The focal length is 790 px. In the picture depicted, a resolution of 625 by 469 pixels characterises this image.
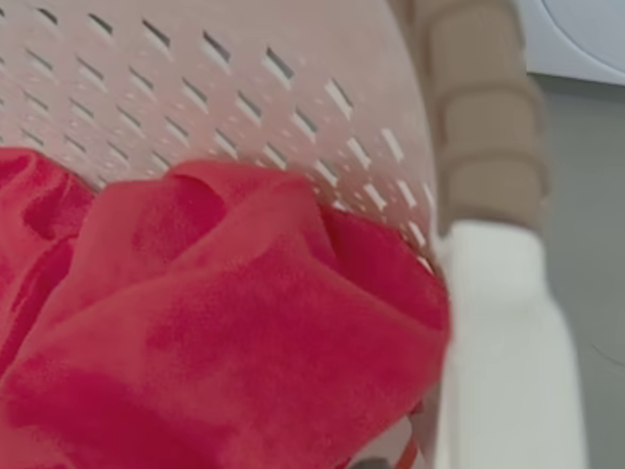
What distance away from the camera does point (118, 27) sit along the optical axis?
17.8 centimetres

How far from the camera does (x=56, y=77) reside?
0.20m

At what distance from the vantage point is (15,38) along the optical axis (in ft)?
0.64

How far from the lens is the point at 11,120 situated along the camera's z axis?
215 mm

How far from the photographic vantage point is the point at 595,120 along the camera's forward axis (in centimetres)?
23.3
